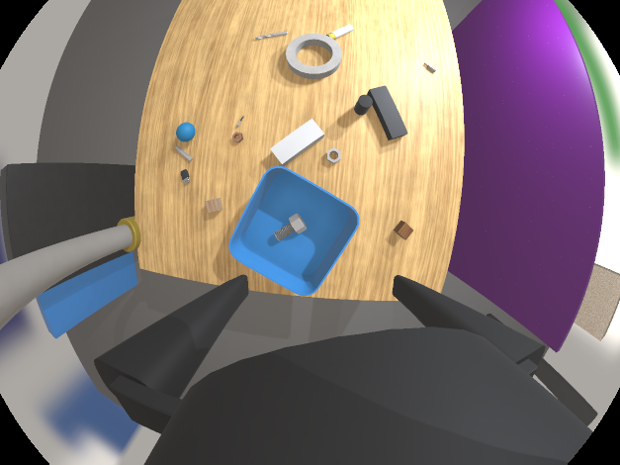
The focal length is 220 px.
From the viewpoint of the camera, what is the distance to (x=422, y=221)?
419mm

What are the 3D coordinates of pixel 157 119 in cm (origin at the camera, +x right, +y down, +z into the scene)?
(-36.5, -27.1, 37.9)

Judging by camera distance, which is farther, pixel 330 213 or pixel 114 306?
pixel 114 306

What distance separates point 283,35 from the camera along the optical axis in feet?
1.114

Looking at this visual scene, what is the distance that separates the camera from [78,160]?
4.208 feet

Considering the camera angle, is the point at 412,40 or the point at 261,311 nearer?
the point at 412,40

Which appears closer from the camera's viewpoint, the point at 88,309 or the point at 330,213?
the point at 330,213

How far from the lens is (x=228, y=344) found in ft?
5.262

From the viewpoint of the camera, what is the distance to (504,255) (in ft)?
1.395

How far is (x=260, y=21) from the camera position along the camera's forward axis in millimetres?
329

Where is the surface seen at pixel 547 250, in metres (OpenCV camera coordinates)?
(0.540, 0.042, 0.277)

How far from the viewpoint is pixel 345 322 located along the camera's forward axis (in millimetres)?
1528

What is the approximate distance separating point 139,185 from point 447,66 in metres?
0.811

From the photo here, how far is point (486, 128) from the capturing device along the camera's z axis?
19.01 inches

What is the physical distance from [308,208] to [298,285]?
147mm

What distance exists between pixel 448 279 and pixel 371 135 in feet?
5.097

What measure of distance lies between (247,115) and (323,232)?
0.284 meters
